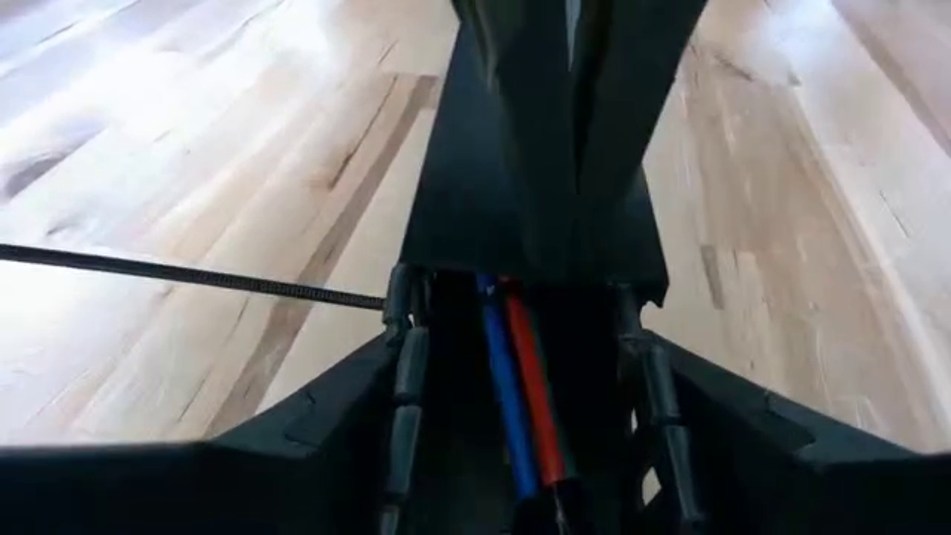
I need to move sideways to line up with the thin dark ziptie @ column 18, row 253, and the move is 6.6 in left.
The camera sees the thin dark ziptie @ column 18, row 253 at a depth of 6.4 in.
